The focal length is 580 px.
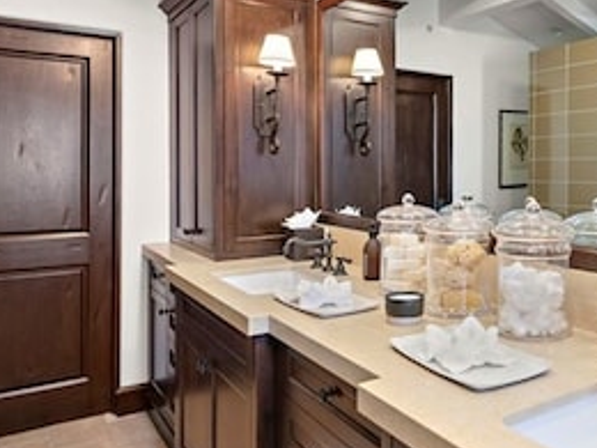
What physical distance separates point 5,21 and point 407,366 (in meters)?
2.97

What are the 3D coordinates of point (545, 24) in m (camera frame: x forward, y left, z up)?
(1.83, -0.85, 0.70)

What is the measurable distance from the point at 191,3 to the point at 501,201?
2046 millimetres

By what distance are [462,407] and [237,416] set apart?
105cm

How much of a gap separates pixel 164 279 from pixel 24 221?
2.84 feet

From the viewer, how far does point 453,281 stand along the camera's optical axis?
1666 millimetres

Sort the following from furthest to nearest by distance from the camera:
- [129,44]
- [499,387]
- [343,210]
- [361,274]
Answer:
[129,44]
[343,210]
[361,274]
[499,387]

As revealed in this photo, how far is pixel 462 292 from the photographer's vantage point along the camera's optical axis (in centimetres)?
165

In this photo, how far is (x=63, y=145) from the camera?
139 inches

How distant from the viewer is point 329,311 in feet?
5.70

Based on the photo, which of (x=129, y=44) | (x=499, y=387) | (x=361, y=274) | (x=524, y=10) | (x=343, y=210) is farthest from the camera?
(x=129, y=44)

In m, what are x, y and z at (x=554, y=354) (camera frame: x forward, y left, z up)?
(1.26, -0.58, -0.30)

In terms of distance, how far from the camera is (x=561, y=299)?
136 centimetres

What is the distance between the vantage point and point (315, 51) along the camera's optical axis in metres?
3.05

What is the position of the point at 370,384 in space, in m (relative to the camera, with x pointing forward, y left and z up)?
(1.17, -0.15, -0.31)

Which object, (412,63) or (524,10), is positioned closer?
(524,10)

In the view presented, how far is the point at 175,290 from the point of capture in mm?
2712

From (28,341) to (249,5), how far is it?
6.75ft

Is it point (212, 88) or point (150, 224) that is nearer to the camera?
point (212, 88)

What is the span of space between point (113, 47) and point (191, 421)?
2.13 m

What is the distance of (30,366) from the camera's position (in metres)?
3.58

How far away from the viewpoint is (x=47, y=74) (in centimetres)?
346
